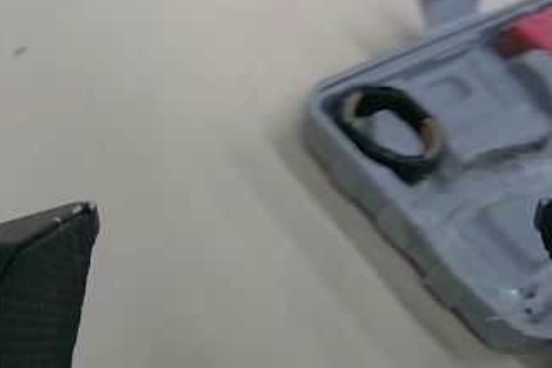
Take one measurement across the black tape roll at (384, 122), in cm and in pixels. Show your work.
Physical size ~ 4.3 cm
Opposite edges: (350, 91), (434, 167)
Size in the image = sqrt((434 - 350)**2 + (167 - 91)**2) = 113 px
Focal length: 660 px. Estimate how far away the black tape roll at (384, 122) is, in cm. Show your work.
Depth = focal length * physical size / size in the image = 660 * 4.3 / 113 = 25.1 cm
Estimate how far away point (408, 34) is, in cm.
31.9
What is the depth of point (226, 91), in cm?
26.0
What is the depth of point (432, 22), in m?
0.289
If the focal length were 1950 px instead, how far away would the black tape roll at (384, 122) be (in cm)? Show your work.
Depth = focal length * physical size / size in the image = 1950 * 4.3 / 113 = 74.2 cm
